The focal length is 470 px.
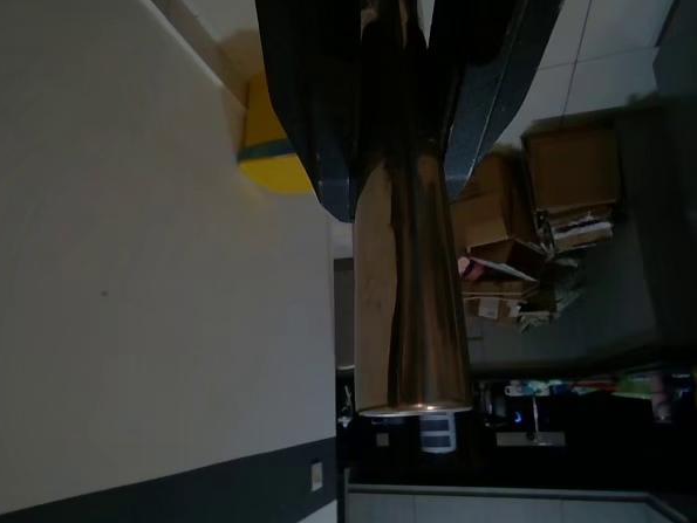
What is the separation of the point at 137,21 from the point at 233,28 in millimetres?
210

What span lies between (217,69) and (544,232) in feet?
3.477

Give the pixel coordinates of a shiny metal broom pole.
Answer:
[408,284]

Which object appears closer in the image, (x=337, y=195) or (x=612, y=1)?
(x=337, y=195)

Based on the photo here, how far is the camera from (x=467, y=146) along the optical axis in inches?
2.98

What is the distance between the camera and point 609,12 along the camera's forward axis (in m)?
1.008

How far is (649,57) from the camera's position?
1.145 meters

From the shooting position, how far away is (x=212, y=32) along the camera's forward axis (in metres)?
0.997

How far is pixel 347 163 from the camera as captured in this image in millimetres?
77

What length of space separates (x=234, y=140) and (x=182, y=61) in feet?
0.704

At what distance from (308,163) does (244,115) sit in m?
1.113

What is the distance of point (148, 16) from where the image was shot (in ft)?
2.855

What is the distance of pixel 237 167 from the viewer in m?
1.118

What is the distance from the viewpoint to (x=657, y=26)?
105.0 cm

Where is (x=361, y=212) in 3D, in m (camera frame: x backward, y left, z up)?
(-0.074, -0.002, 0.008)

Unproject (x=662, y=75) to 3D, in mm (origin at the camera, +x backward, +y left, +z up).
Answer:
(-1106, -750, 446)
